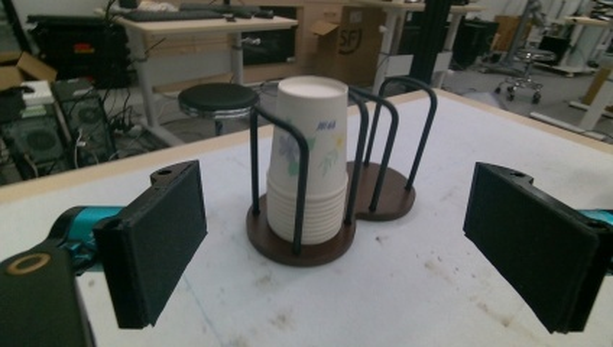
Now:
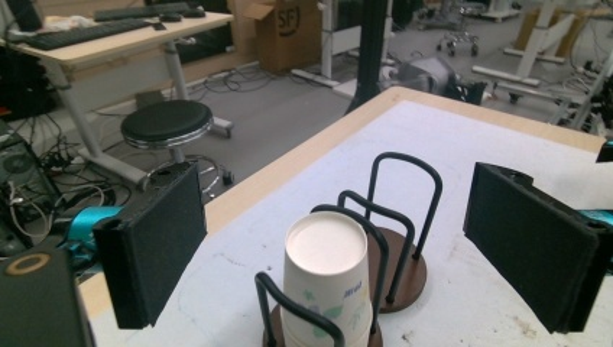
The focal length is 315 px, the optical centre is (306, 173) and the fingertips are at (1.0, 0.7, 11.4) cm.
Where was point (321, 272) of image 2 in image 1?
[301, 94]
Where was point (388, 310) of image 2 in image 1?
[368, 216]
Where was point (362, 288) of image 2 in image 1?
[335, 130]
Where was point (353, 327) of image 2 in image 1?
[323, 173]
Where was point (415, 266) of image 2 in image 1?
[406, 196]
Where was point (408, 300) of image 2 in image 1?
[390, 214]
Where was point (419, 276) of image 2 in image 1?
[408, 204]
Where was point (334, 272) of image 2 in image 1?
[312, 95]
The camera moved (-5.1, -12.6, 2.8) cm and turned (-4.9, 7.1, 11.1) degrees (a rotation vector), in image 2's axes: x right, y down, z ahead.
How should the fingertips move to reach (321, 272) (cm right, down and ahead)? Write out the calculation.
Match in image 1: (301, 94)
Lens distortion: small
With the camera's turn undone = (301, 94) rotated by (4.9, -7.1, -11.1) degrees = (243, 70)
Parallax in y = 70 - 272 = -202 px
Pixels from centre = 70 - 173 = -103 px
Depth = (focal length · move down - pixels from centre · move ahead) / parallax = (315 · (-12.6) - (-103) · 2.8) / (-202) = (-3969 - (-288.4)) / (-202) = -3680.6 / (-202) = 18.2 cm
Right of the camera = (x - centre x) · depth / focal length = (321 - 306) · 18.2 / 315 = 0.9 cm
Down from the camera = (y - centre y) · depth / focal length = (272 - 173) · 18.2 / 315 = 5.7 cm
Offset = (right, down, depth) - fingertips = (0.9, 5.7, 18.2) - (1.0, 0.7, 11.4) = (-0.1, 5.0, 6.8) cm
Between the fingers? no
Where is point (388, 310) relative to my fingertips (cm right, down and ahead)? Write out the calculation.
Match in image 1: (368, 216)
Lens distortion: small
With the camera's turn undone = (368, 216) rotated by (4.9, -7.1, -11.1) degrees = (333, 180)
Parallax in y = 180 - 310 = -130 px
Pixels from centre = 180 - 173 = 7 px
Depth = (focal length · move down - pixels from centre · move ahead) / parallax = (315 · (-12.6) - 7 · 2.8) / (-130) = (-3969 - 19.6) / (-130) = -3988.6 / (-130) = 30.7 cm
Right of the camera = (x - centre x) · depth / focal length = (388 - 306) · 30.7 / 315 = 8.0 cm
Down from the camera = (y - centre y) · depth / focal length = (310 - 173) · 30.7 / 315 = 13.4 cm
Offset = (right, down, depth) - fingertips = (8.0, 13.4, 30.7) - (1.0, 0.7, 11.4) = (7.0, 12.7, 19.3) cm
Between the fingers? no
